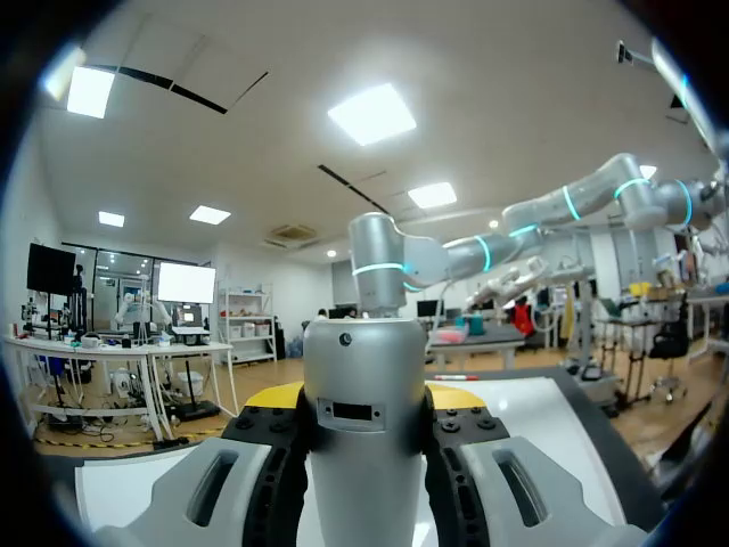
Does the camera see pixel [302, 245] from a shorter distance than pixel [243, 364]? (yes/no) No
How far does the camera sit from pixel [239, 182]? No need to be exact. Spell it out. Two hundred fifty-six centimetres
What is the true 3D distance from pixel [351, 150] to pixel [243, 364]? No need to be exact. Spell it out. Four hundred thirty centimetres
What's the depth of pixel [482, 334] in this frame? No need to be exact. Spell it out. One hundred eighty-five centimetres
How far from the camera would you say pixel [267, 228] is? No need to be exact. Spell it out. Four hundred twelve centimetres
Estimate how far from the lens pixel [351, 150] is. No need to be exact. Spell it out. Two hundred thirty centimetres
